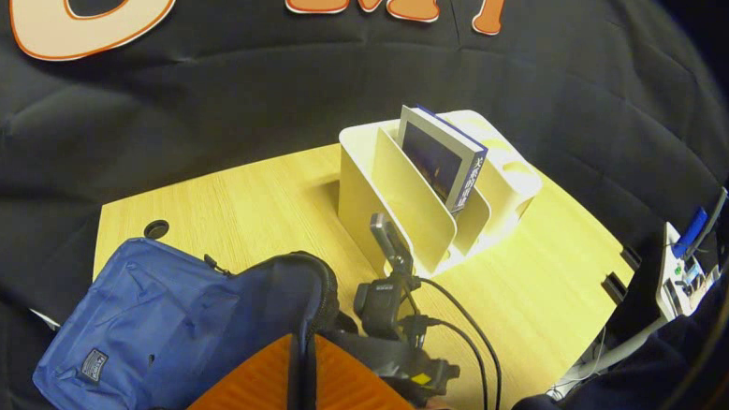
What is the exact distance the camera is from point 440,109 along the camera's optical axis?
2.720ft

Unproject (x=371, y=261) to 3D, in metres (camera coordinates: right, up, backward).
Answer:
(0.015, -0.112, -0.518)

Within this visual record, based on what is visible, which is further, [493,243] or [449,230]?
[493,243]

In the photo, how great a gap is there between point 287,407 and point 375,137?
0.507 meters

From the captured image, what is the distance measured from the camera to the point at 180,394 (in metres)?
0.224

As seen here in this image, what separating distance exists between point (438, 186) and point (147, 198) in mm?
626

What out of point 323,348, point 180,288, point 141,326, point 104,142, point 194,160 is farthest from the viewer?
point 194,160

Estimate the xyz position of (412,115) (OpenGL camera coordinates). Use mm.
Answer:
(84, 166, -472)

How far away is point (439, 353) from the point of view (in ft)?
1.311

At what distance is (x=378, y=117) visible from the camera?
749mm

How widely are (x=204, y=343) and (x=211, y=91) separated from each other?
0.475 m

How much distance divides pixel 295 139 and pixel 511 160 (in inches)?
19.14

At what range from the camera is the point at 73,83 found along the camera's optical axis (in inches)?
10.62

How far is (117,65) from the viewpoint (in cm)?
30.6

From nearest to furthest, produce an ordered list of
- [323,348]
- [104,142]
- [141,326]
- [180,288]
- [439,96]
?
[323,348] → [141,326] → [180,288] → [104,142] → [439,96]

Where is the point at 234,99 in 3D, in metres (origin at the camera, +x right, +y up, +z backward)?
(-0.238, 0.235, -0.502)

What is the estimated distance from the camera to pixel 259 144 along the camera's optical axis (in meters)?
0.634

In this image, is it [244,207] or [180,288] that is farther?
[244,207]

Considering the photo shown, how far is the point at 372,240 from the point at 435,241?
10.5cm

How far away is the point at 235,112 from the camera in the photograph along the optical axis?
0.528m

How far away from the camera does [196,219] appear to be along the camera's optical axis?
0.544 meters

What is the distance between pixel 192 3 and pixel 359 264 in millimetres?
577

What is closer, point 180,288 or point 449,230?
point 180,288
